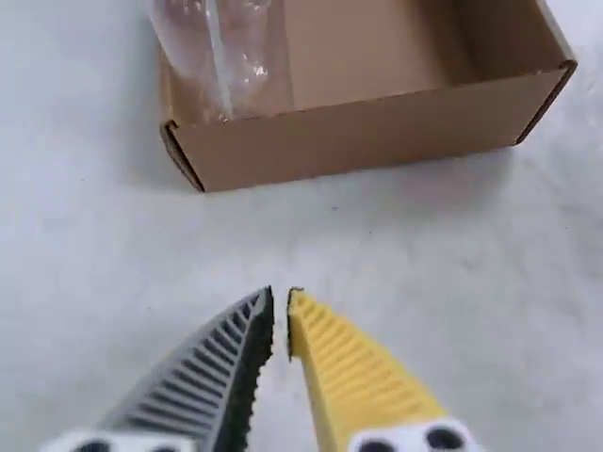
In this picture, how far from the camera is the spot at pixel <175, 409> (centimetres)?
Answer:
8.3 cm
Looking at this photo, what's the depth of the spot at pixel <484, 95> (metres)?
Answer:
0.163 m
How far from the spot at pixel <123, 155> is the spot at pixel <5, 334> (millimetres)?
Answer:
91 mm
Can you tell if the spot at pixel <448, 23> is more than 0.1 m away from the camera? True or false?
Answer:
true
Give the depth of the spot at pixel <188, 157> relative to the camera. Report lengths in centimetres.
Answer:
16.6 cm
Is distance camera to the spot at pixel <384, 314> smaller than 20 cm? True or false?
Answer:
true
